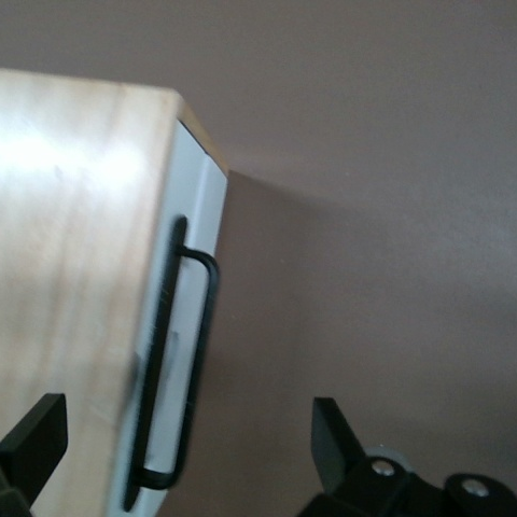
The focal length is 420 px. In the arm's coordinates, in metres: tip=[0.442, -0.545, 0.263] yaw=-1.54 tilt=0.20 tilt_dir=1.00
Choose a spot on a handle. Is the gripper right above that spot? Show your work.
Handle: at (197, 355)
Going straight down, the gripper lands at: (250, 328)
Error right in the image: about -0.021 m
Error up in the image: about 0.004 m
Image right, in the arm's axes = (cos(yaw), sin(yaw)) = (cos(-1.54), sin(-1.54)) = (0.031, -1.000)
Image up, in the arm's axes = (-sin(yaw), cos(yaw)) = (1.000, 0.031)
Move = error right * image right + error up * image up = -0.021 * (0.031, -1.000) + 0.004 * (1.000, 0.031) = (0.003, 0.021) m
New position = tip + move = (0.442, -0.545) + (0.003, 0.021) = (0.445, -0.524) m
Distance to move = sqrt(0.003^2 + 0.021^2) = 0.021 m
Lined up (within 0.02 m)? 0.021 >= 0.02, so no
